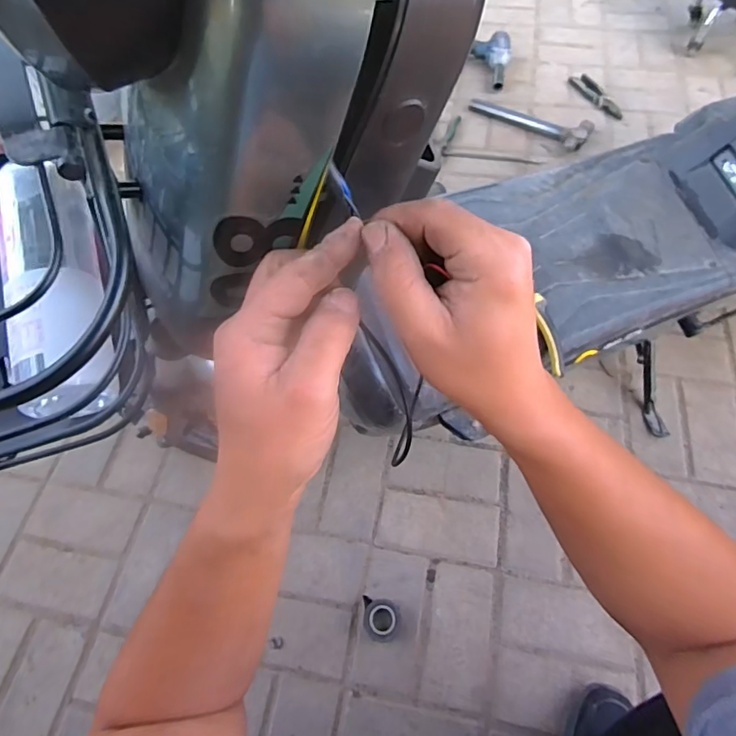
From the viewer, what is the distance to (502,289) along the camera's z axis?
0.211m

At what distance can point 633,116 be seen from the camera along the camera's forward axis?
1.244 meters

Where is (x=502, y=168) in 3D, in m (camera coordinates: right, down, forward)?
(0.333, -0.493, 1.213)

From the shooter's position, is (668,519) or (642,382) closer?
(668,519)

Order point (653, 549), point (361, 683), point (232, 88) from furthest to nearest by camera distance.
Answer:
point (361, 683) → point (653, 549) → point (232, 88)

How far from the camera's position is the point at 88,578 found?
793 millimetres

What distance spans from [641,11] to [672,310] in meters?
1.312

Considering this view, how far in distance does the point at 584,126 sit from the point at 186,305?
4.191 feet

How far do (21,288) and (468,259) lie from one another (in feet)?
0.957

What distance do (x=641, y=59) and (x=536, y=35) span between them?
0.975 feet

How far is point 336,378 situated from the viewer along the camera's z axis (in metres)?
0.221

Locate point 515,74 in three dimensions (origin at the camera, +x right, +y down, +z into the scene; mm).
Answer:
(398, -793, 1330)

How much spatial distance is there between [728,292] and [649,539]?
21.35 inches

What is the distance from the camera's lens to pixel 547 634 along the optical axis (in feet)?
2.359

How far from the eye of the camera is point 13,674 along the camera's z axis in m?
0.728

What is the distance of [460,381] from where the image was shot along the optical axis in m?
0.233

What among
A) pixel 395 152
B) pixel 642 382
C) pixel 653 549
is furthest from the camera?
pixel 642 382

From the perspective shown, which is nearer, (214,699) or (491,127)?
(214,699)

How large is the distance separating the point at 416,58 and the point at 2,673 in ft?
3.168

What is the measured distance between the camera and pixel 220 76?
188 mm

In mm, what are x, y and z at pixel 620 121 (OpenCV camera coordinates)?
(635, -618, 1235)

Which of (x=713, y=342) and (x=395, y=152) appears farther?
(x=713, y=342)

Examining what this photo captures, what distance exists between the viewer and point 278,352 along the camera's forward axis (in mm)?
222
